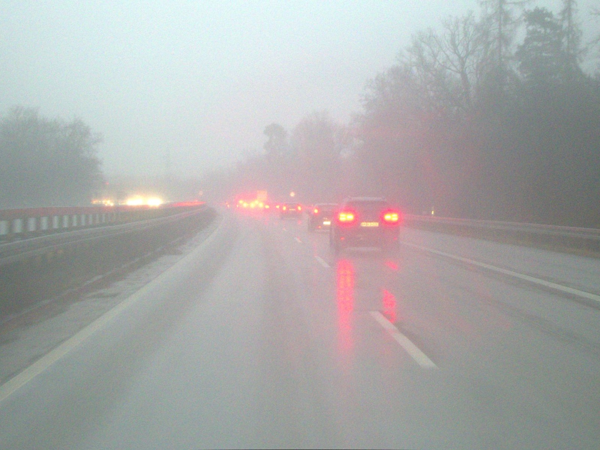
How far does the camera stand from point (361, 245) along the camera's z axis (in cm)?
3510

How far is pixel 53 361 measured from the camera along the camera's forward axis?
39.9ft

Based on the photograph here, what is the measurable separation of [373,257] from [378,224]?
0.89 meters

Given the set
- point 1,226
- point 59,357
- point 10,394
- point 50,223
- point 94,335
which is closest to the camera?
point 10,394

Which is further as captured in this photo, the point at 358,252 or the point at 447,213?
the point at 447,213

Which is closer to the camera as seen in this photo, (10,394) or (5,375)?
(10,394)

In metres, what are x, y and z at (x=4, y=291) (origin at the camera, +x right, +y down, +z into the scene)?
(-3.54, 0.79, 15.40)

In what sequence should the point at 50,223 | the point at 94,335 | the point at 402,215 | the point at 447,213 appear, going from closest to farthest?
the point at 94,335
the point at 50,223
the point at 402,215
the point at 447,213

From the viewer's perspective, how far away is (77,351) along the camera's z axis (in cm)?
1307

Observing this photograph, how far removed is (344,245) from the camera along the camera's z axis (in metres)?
35.0

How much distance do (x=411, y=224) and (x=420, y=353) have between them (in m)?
22.2

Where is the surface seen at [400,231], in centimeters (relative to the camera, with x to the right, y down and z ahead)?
(275, 19, 3504)

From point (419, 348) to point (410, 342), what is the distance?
0.57 m

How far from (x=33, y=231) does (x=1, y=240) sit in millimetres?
2662

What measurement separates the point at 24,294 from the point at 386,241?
67.2 feet

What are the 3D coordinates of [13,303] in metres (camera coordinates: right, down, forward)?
(-3.40, 0.93, 15.27)

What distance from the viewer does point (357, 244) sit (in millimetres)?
35331

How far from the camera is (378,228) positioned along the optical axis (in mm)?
35098

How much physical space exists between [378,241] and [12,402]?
2587 cm

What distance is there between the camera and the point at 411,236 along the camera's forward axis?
116 ft

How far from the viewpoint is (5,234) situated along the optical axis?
2026 cm

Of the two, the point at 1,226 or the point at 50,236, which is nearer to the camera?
the point at 1,226

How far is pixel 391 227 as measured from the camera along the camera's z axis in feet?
115
